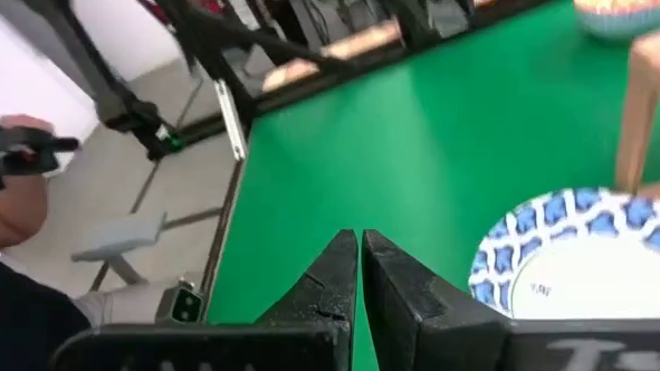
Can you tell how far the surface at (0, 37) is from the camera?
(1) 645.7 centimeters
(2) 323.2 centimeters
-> (2) 323.2 centimeters
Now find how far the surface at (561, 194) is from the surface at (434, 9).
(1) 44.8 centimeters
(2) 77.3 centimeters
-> (1) 44.8 centimeters
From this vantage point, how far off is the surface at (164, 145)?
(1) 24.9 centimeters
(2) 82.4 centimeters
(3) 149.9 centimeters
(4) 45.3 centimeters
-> (2) 82.4 centimeters
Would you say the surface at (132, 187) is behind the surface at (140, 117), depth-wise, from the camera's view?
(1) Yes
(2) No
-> (1) Yes
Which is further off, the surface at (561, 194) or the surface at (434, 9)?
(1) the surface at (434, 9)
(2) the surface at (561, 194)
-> (1) the surface at (434, 9)
